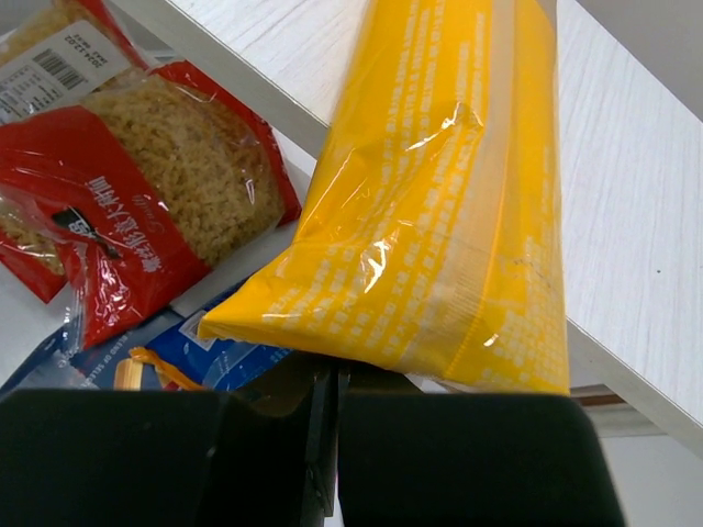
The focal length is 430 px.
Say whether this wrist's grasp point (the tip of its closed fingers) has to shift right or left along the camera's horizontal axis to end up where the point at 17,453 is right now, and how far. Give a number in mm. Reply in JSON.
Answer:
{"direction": "left", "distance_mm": 19}

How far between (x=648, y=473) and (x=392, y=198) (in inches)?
18.10

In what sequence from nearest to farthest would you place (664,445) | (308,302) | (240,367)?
(308,302) → (240,367) → (664,445)

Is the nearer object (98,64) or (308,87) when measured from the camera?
(308,87)

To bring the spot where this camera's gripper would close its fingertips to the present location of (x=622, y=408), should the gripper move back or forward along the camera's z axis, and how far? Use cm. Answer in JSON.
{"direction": "forward", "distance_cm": 4.8}

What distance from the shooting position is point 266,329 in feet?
0.277

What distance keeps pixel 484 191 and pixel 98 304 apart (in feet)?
0.999

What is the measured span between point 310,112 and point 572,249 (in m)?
0.107

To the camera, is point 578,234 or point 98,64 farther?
point 98,64

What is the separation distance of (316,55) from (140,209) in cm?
21.9

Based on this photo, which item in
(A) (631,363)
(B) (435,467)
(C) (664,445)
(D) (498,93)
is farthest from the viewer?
(C) (664,445)

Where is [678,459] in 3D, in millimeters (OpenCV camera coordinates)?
(281, 177, 378)

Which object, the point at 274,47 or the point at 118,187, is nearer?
the point at 274,47

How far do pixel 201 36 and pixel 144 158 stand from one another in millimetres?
216

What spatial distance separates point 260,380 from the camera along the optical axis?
0.084 metres

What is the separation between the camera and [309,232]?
10.1cm

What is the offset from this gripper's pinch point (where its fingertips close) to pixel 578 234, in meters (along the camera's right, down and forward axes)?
(0.089, -0.029, 0.015)

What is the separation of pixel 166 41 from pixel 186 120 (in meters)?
0.223

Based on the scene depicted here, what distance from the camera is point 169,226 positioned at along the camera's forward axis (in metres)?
0.311

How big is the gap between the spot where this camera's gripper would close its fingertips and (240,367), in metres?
0.162

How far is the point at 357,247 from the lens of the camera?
0.298 feet

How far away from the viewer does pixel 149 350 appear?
1.062ft

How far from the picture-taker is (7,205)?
28.6cm

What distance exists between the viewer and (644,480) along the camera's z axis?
0.411 m

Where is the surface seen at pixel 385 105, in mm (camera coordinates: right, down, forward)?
(6, -41, 115)

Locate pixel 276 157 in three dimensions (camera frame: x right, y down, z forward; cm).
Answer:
(-7.3, -8.9, 37.2)

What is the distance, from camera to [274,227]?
15.54 inches
